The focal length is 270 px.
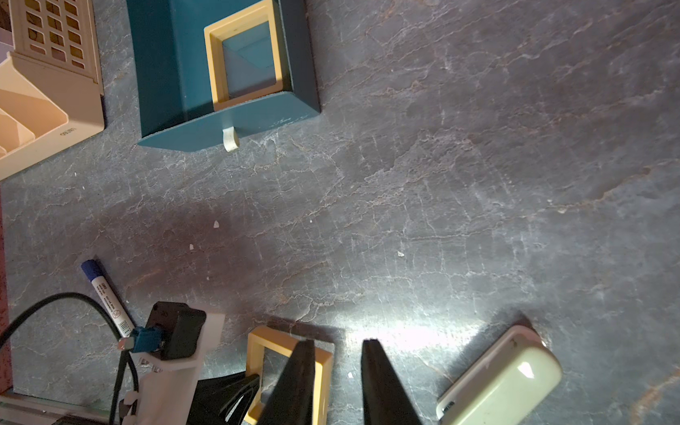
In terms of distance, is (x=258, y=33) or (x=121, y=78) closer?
(x=258, y=33)

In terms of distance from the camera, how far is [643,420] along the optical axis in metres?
0.21

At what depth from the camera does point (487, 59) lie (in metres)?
0.23

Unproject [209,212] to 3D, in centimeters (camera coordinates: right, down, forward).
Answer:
(-16.1, 0.0, 33.0)

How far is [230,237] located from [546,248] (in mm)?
310

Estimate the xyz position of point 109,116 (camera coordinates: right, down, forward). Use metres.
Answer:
(-0.338, -0.132, 0.384)

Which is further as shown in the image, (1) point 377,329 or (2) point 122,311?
(2) point 122,311

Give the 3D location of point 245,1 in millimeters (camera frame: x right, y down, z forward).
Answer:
(-108, -223, 297)

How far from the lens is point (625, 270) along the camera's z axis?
0.675 feet

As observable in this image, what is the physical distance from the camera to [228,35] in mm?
300

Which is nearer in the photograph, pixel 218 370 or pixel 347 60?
pixel 347 60

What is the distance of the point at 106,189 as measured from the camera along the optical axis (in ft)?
1.28

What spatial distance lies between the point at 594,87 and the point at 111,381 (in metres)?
0.64

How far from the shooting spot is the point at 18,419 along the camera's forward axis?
48.2cm

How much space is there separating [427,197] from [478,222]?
46 mm

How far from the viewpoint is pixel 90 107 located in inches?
14.46

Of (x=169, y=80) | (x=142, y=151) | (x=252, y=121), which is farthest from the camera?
(x=142, y=151)

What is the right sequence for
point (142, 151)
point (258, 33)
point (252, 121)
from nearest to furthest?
point (252, 121) → point (258, 33) → point (142, 151)

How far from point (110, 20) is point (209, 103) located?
0.23 m

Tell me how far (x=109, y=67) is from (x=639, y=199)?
614 mm

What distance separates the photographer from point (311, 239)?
0.939ft

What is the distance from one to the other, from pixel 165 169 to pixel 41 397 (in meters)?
0.46

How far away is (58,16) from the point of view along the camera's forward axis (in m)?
0.35
